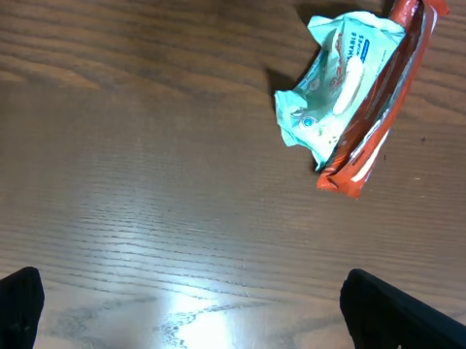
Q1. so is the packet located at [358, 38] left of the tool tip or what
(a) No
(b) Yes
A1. a

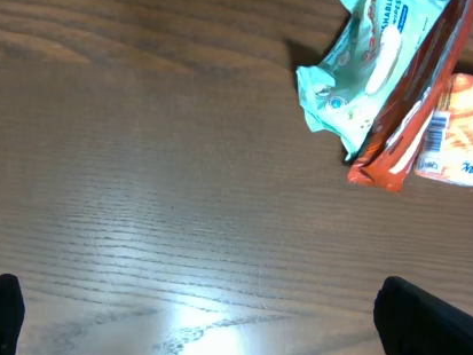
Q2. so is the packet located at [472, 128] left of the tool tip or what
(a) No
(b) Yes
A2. a

